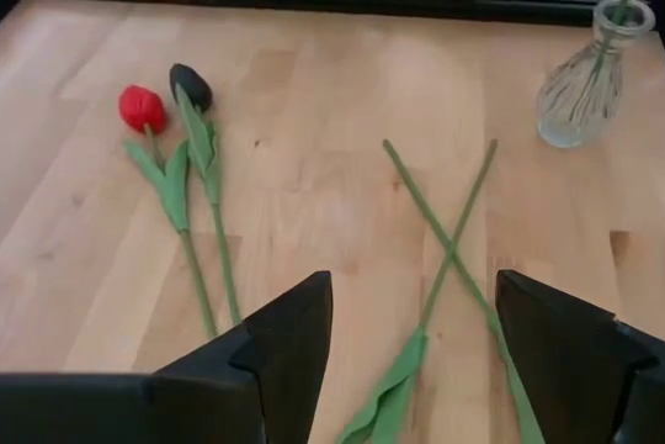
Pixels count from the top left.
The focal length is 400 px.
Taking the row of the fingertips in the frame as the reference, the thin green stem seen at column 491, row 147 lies above it.
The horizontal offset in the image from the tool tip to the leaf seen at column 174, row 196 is 7 inches to the left.
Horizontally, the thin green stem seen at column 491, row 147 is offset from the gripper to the right.
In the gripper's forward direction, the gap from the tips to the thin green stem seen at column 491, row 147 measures 10 inches.
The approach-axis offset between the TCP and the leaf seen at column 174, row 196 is 8 inches.
